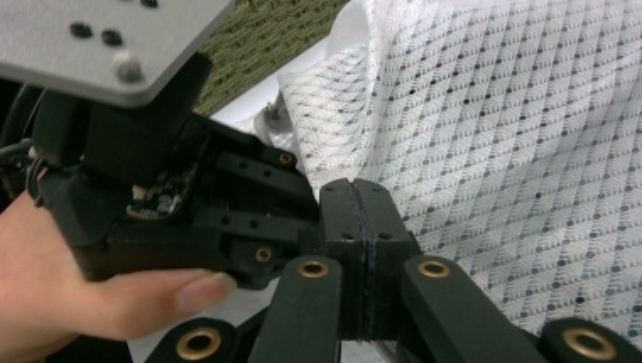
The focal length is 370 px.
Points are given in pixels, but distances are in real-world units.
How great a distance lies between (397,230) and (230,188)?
66 millimetres

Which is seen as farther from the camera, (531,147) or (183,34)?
(531,147)

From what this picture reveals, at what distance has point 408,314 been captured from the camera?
8.9cm

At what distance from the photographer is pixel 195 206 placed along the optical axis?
4.31 inches

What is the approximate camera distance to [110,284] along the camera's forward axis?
9.8 cm

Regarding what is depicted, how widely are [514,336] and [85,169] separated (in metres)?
0.106

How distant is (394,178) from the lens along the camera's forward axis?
15.1cm

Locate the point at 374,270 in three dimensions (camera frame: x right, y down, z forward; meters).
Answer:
(0.014, 0.024, 0.098)

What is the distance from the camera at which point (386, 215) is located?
112 millimetres

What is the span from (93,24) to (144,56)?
0.038 feet

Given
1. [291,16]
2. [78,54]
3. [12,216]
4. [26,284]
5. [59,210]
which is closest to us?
[78,54]

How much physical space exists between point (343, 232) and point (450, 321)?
1.58 inches

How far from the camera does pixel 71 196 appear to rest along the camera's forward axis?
9.2 centimetres

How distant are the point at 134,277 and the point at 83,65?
60 mm

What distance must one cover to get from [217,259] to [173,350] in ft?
0.112

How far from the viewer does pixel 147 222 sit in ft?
0.307

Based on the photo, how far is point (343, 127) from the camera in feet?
0.525

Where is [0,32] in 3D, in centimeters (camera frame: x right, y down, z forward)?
(-5.3, -2.5, 6.1)

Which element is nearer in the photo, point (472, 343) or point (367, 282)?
point (472, 343)

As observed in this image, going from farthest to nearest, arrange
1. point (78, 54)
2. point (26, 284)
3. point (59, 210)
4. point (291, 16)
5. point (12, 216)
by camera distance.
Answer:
point (291, 16) → point (12, 216) → point (26, 284) → point (59, 210) → point (78, 54)

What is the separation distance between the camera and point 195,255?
3.81 inches

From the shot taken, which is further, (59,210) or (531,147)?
(531,147)

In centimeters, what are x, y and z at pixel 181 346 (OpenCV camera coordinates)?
(-2.6, 3.1, 6.7)
